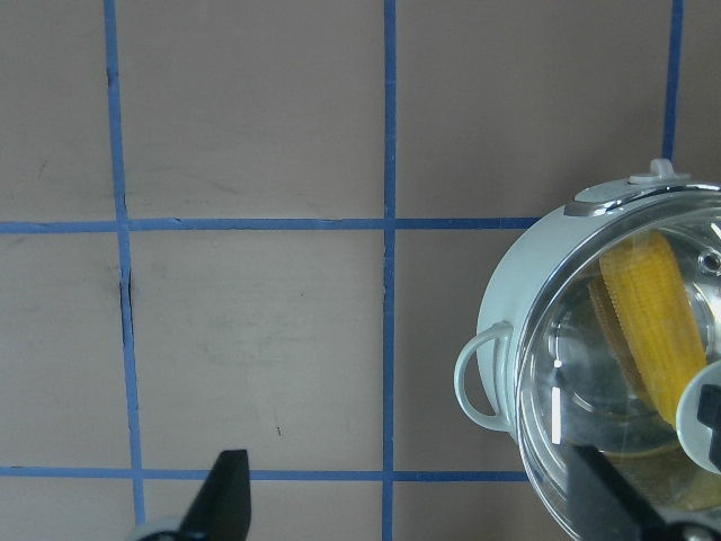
how far sideways is the yellow corn located at column 639, row 269 from the tool tip
Answer: Just about 7.2in to the right.
Figure out if the end effector must move up or down in its own image frame to point at the yellow corn located at column 639, row 269.
Answer: Move up in the image.
Does the TCP fall short of the yellow corn located at column 639, row 269 after 6in along its heading? (yes/no)
Answer: Yes.
